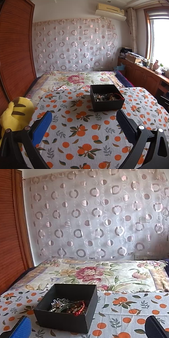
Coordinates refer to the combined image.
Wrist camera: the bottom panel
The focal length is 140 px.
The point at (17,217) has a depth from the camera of 1.3 m.
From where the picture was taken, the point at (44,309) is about 0.3 m away.
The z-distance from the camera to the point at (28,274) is 1.3 m.
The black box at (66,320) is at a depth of 0.3 m.
